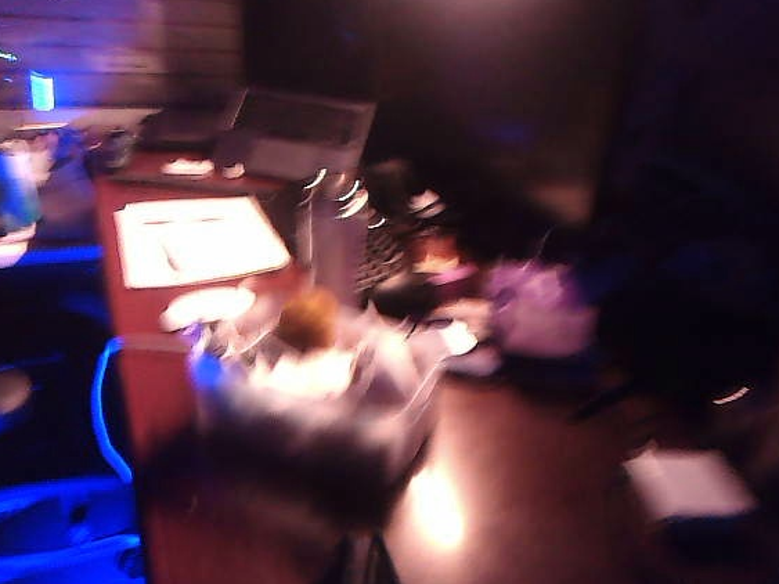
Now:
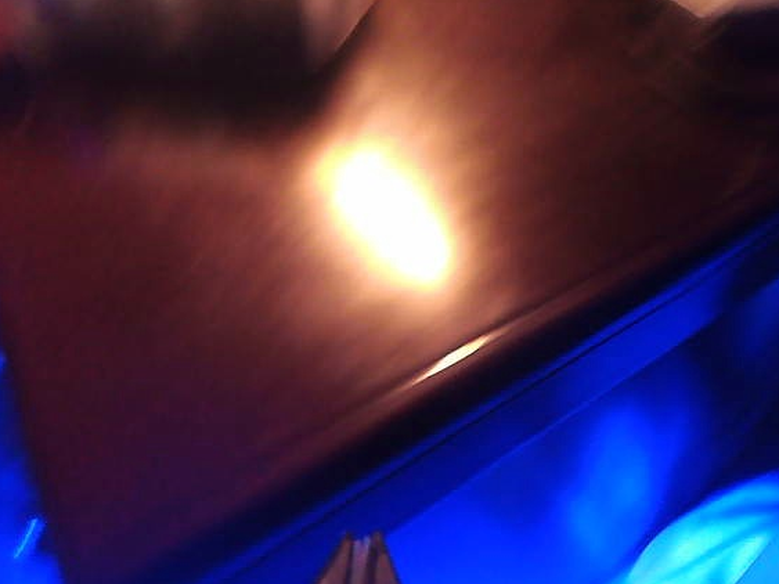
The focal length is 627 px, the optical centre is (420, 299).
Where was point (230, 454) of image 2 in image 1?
out of view
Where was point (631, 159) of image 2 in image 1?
out of view
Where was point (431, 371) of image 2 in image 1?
out of view
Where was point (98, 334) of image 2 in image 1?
out of view
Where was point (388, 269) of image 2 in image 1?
out of view
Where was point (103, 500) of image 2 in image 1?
out of view
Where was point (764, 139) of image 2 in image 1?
out of view
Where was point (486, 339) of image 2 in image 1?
out of view
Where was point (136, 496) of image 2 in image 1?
out of view
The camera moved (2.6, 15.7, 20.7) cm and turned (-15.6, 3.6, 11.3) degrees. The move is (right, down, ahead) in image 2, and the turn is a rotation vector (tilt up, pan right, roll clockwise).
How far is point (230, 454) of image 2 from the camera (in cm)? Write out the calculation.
Match in image 1: out of view, so can't triangulate
Estimated depth ≈ 19.7 cm
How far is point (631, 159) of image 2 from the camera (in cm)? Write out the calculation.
Match in image 1: out of view, so can't triangulate
Estimated depth ≈ 31.7 cm
